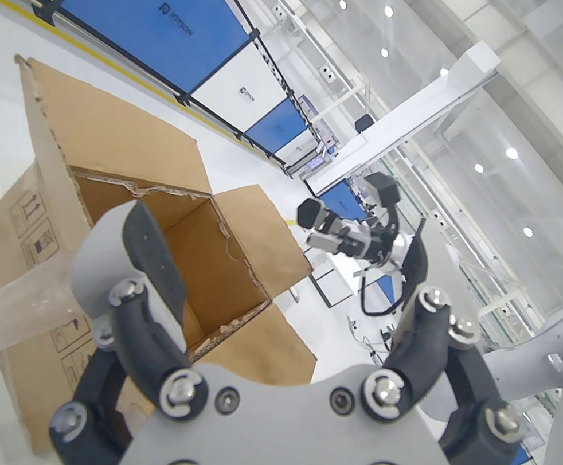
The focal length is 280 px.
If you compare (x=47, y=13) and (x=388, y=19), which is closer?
(x=47, y=13)

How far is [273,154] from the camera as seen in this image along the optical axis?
5024 mm

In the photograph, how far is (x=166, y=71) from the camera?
2.429 metres

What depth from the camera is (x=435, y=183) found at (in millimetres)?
6482

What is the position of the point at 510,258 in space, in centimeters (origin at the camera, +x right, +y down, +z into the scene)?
(520.8, 61.9, 604.2)

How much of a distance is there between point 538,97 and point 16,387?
6.015 meters

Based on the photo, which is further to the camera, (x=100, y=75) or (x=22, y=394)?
(x=100, y=75)

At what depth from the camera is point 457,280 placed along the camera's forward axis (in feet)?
0.304

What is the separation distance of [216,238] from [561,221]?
22.741 ft

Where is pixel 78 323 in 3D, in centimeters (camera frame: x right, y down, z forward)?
(-16.5, 7.5, 22.4)

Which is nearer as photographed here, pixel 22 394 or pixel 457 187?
pixel 22 394

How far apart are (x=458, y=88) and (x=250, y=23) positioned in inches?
152.66

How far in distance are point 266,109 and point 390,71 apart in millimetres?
4055

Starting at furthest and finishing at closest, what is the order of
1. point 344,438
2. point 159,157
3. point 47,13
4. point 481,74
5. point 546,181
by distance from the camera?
point 546,181 > point 481,74 > point 47,13 > point 159,157 > point 344,438

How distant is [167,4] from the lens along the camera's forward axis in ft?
6.161

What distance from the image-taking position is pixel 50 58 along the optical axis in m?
1.459

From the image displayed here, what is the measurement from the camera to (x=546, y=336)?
0.461 metres

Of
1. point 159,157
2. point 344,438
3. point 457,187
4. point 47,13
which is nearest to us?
point 344,438

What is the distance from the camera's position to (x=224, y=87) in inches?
116.70

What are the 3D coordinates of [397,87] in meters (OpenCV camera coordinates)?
(2.671, -3.346, 5.964)

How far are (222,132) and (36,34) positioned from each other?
7.451ft

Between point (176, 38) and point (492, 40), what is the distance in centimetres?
481.1

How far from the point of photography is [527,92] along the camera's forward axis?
3.860 m
